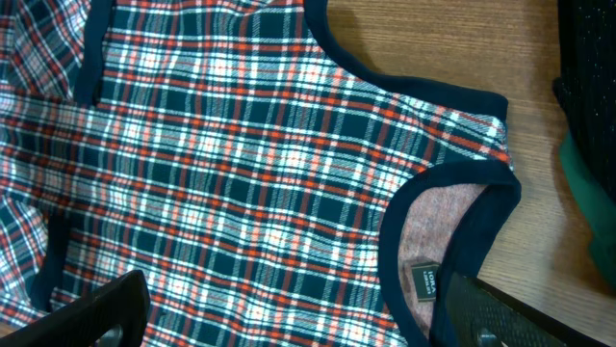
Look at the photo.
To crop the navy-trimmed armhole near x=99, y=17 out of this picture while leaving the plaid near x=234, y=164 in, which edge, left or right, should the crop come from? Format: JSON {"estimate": "left"}
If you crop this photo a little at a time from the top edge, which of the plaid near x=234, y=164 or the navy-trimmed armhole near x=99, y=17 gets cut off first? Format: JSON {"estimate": "the navy-trimmed armhole"}
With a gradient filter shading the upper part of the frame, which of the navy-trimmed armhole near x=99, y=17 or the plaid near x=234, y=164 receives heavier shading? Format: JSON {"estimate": "the navy-trimmed armhole"}
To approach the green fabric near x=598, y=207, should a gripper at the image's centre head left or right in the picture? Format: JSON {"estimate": "right"}
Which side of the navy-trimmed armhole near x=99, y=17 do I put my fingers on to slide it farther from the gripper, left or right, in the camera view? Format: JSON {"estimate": "right"}
